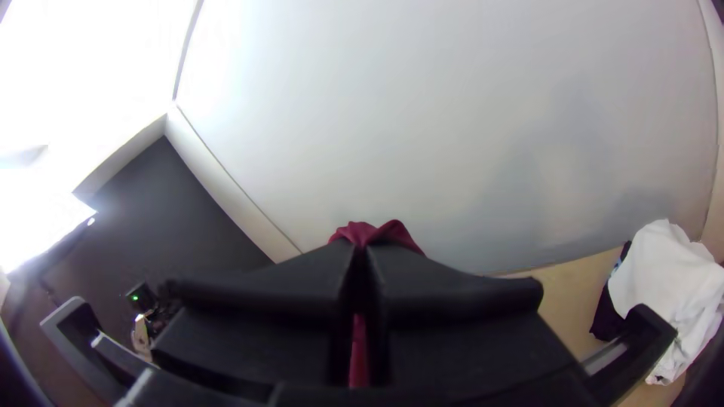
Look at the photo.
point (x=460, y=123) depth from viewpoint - 0.540 metres
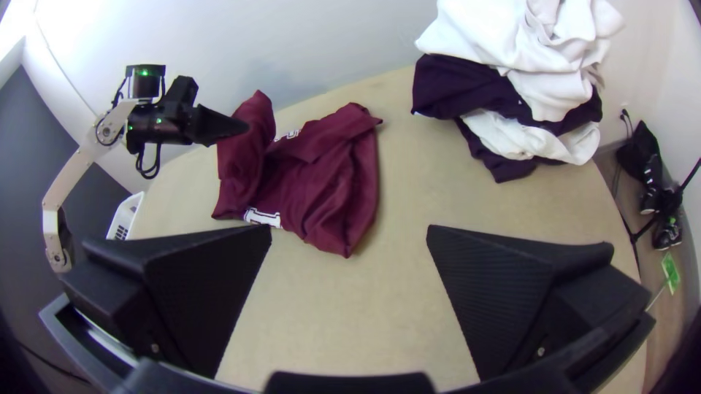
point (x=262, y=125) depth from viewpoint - 0.369 metres
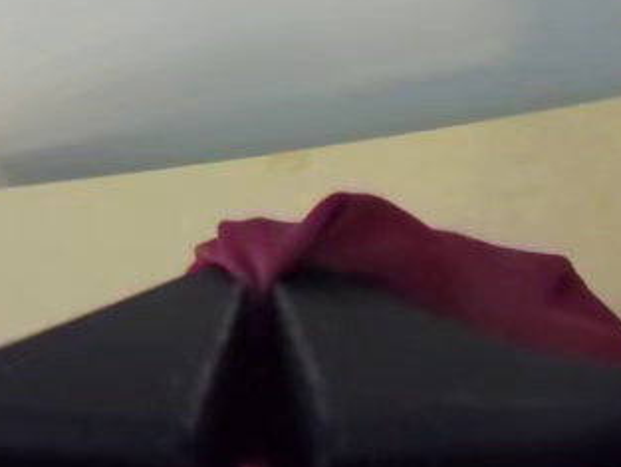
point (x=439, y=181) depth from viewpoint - 0.477 metres
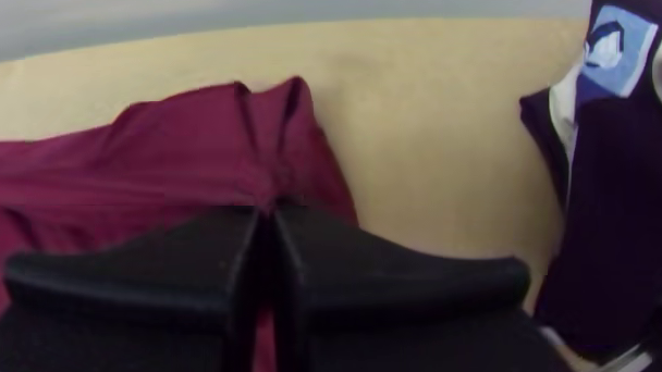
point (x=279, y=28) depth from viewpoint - 0.247 metres
